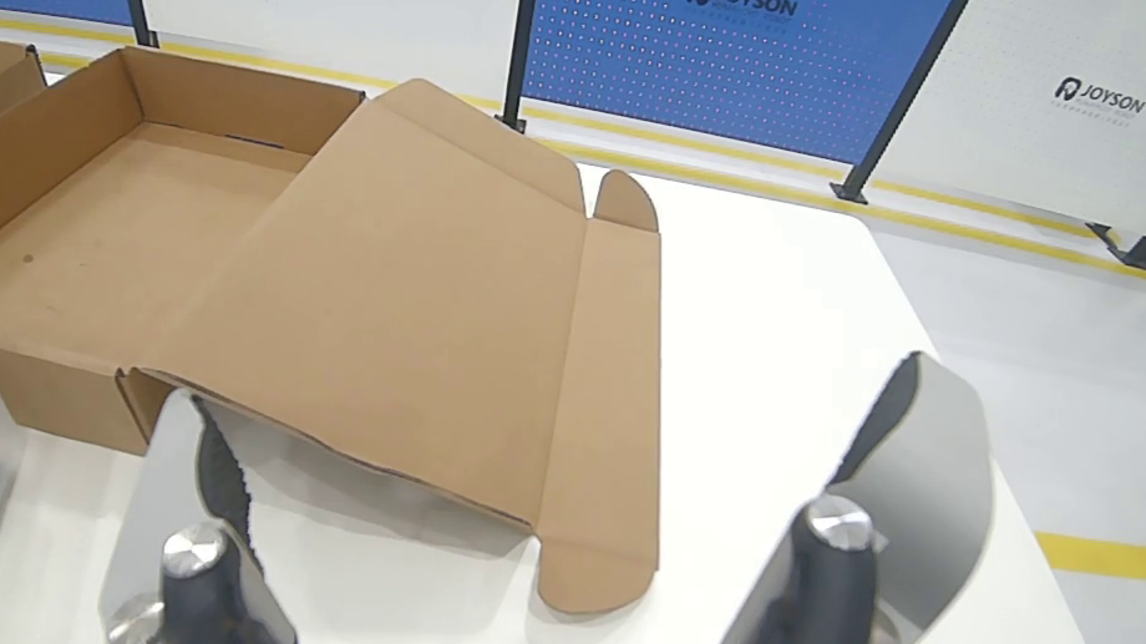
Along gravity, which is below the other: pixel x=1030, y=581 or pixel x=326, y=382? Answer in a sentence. Of pixel x=1030, y=581 and pixel x=326, y=382, pixel x=1030, y=581 is lower.
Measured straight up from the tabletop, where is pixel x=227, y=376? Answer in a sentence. Pixel x=227, y=376 is 5.9 cm above the tabletop.
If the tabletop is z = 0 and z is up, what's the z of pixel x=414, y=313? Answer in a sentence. Measured up from the tabletop, pixel x=414, y=313 is at 3.8 cm.
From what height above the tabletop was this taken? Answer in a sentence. The lens's height over the tabletop is 28.4 cm.
